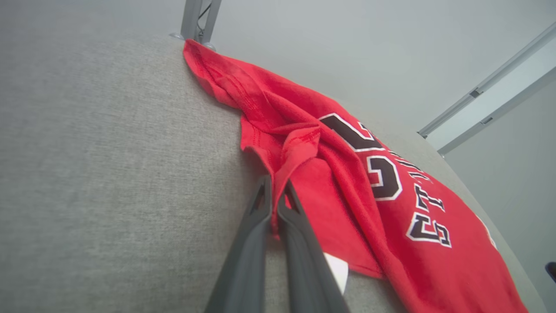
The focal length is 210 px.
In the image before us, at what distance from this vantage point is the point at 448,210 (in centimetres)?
20.4

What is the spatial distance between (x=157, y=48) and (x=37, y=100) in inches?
5.21

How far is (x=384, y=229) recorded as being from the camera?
0.17m

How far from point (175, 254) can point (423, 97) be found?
100.4cm

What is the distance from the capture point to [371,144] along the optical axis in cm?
19.8

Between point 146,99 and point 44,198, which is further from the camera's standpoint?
point 146,99

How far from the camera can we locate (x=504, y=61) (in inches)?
29.79

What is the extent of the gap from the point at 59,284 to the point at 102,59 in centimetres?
16.9

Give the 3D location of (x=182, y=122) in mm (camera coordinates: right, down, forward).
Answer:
(-73, -22, 167)

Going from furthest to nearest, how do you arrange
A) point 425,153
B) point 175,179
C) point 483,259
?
point 425,153 → point 483,259 → point 175,179

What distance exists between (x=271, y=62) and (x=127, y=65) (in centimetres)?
48.5

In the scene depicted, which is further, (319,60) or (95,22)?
(319,60)

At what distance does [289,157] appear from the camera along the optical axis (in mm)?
145

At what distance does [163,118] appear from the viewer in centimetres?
16.1

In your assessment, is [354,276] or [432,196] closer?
[354,276]

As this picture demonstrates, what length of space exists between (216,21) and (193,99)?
1.377 feet

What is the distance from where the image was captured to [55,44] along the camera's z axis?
162 mm

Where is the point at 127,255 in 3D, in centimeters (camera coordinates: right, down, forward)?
(-7.0, 4.9, 9.9)

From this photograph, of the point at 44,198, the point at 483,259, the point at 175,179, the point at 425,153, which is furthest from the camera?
the point at 425,153

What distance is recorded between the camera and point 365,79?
0.73 meters

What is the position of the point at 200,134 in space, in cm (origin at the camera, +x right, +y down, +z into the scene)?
(-5.9, -1.3, 16.7)

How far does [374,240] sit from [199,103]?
17.9cm

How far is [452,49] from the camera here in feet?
2.25
